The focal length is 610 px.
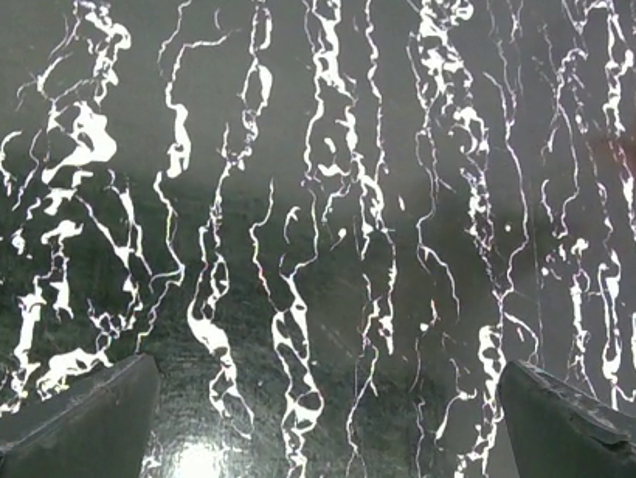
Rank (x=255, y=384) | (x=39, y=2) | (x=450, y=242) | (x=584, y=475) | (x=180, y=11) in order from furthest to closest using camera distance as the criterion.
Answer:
(x=450, y=242)
(x=180, y=11)
(x=39, y=2)
(x=255, y=384)
(x=584, y=475)

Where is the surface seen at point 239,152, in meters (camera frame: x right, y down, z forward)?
(-0.053, -0.058, 0.419)

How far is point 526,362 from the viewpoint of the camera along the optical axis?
0.463 m

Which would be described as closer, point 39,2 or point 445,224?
point 39,2

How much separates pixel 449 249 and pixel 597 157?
0.216 meters

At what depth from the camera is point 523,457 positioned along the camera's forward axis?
0.132 m

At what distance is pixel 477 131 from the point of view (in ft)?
1.703

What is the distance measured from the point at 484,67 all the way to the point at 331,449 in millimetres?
362

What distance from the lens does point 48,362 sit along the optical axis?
32.9 cm

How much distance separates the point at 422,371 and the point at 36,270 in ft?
0.845

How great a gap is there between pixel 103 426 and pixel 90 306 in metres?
0.249

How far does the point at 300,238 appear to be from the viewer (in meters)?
0.417

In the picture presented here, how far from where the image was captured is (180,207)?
0.389m

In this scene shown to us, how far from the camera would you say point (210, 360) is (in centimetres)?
36.5

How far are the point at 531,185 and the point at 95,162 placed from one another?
1.160 ft

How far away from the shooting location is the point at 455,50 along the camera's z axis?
0.539 meters

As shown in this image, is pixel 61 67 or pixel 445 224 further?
pixel 445 224

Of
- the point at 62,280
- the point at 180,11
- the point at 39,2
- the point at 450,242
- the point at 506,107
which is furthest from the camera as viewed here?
the point at 506,107

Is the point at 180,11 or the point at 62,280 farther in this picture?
the point at 180,11

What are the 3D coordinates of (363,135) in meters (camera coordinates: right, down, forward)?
(0.035, -0.078, 0.468)

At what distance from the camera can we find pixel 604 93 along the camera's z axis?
610 millimetres

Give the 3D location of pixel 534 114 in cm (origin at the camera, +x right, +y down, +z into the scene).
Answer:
(19.8, -11.3, 55.6)

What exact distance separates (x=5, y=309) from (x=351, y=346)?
0.210 m
